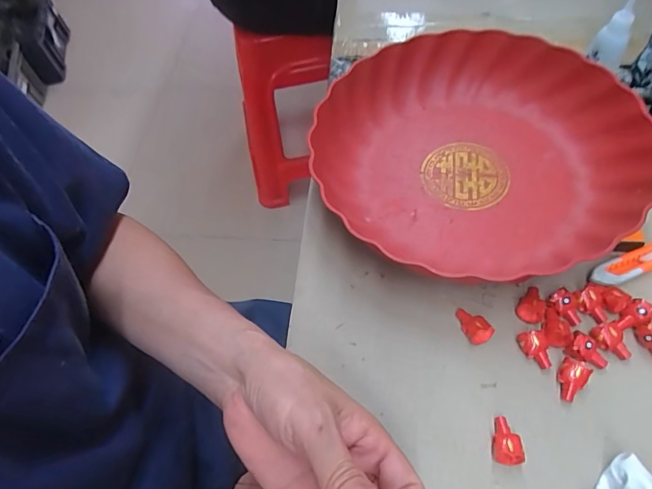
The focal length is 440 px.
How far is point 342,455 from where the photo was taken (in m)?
0.20

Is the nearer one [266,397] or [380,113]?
[266,397]

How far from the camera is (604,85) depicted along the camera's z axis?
349mm

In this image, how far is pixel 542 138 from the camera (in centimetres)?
37.6

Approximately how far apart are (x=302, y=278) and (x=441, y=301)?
0.10 meters

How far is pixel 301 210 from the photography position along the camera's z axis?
123.7 cm

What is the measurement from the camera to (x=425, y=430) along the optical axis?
0.27 meters

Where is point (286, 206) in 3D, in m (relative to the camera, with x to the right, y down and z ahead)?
(-0.111, -0.107, 1.262)

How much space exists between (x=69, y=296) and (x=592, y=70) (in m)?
0.41

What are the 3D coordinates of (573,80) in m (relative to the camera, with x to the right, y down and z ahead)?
(0.205, -0.136, 0.364)

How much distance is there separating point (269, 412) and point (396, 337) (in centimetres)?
11.6

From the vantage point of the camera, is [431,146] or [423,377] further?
[431,146]

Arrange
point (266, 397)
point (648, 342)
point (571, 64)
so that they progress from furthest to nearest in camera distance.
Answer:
point (571, 64) → point (648, 342) → point (266, 397)

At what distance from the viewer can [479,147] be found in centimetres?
37.9

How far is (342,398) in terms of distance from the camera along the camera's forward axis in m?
0.23

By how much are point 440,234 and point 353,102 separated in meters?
0.14

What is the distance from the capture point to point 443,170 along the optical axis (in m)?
0.37

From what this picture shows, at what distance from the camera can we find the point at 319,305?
0.32m

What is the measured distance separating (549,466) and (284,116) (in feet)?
4.46

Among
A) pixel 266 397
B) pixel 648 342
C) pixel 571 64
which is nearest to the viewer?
pixel 266 397

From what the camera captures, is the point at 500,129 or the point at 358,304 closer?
the point at 358,304

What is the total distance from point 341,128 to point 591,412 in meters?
0.28

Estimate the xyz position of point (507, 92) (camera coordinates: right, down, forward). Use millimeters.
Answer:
(164, -137, 399)
